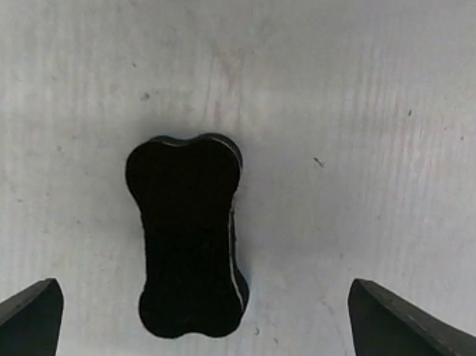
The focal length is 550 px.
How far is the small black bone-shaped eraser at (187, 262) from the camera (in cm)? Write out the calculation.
True size: about 6.8 cm
Endpoints: (182, 140), (191, 332)
Apparent size = sqrt((191 - 182)^2 + (332 - 140)^2) = 192 px
Distance from the camera = focal length * true size / apparent size = 550 * 6.8 / 192 = 19.5 cm
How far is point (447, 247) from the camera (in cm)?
19.6
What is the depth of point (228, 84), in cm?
19.3
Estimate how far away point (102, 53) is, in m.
0.196
